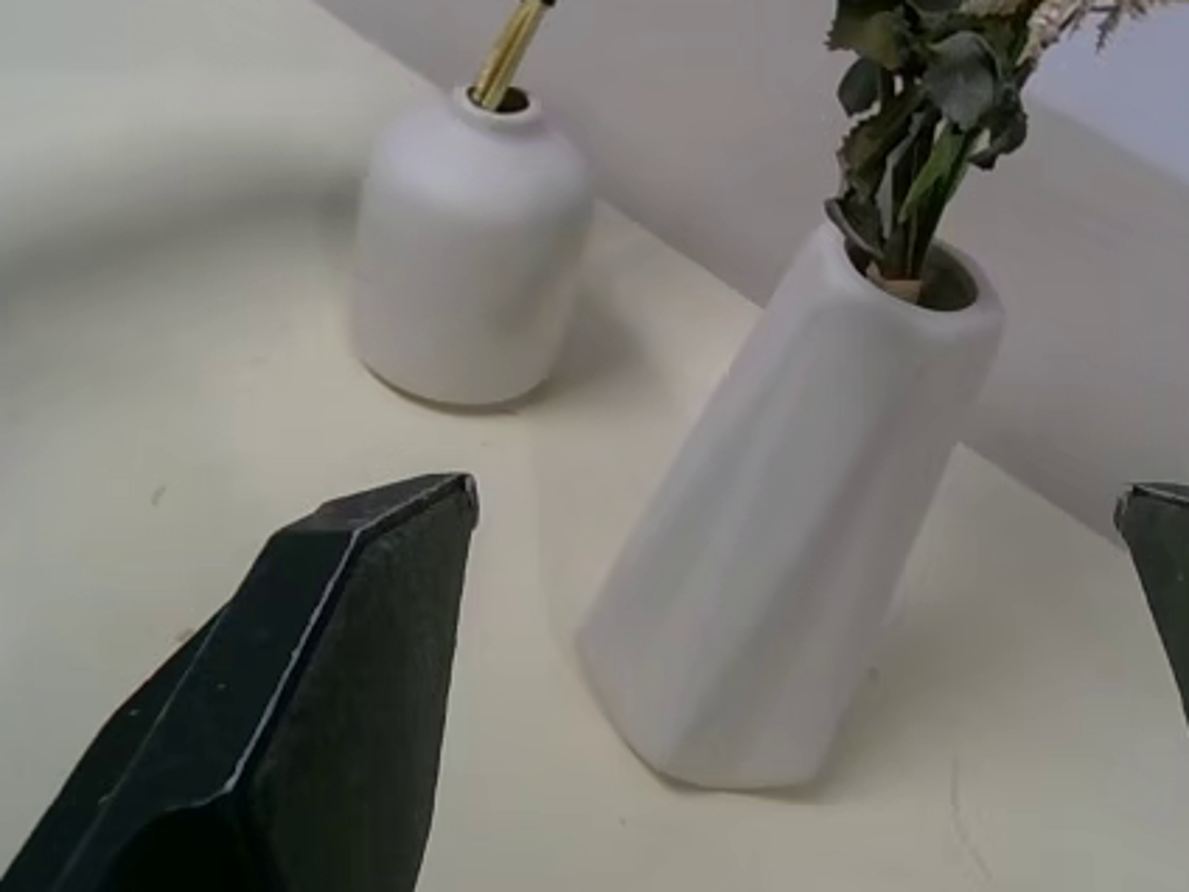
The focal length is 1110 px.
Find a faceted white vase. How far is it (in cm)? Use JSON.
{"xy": [730, 638], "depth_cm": 27.0}
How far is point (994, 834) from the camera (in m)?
0.31
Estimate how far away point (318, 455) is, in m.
0.34
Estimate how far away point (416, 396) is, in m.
0.37
